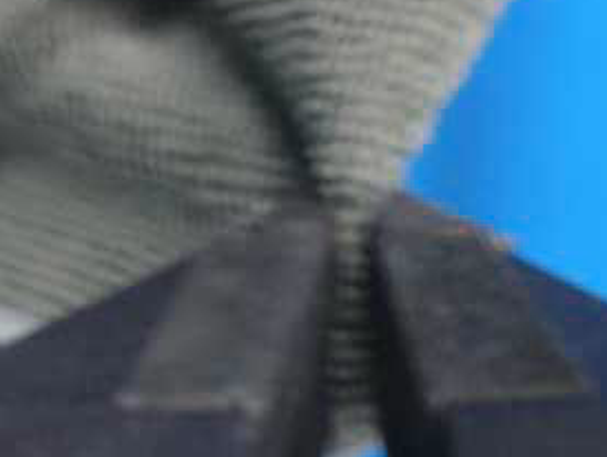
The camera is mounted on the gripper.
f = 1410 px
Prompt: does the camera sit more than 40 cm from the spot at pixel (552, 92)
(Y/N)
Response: N

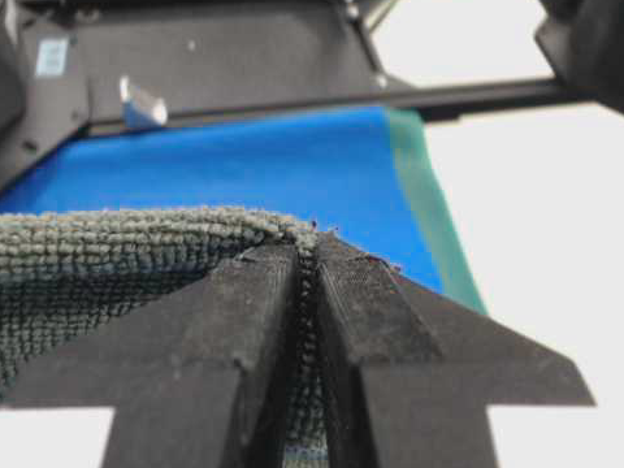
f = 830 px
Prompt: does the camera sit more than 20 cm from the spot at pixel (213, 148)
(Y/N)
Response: Y

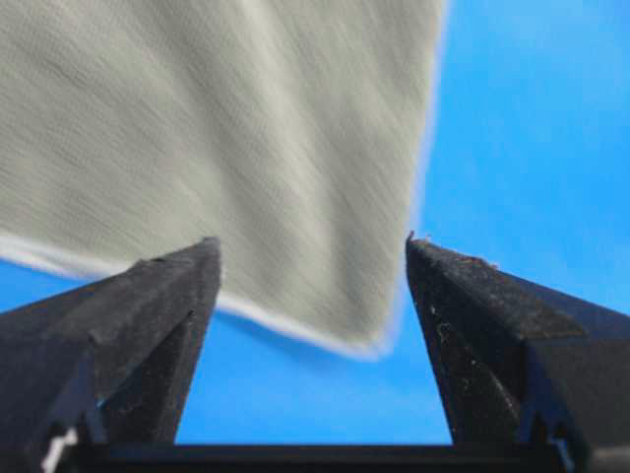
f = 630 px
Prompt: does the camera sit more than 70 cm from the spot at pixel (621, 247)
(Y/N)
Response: N

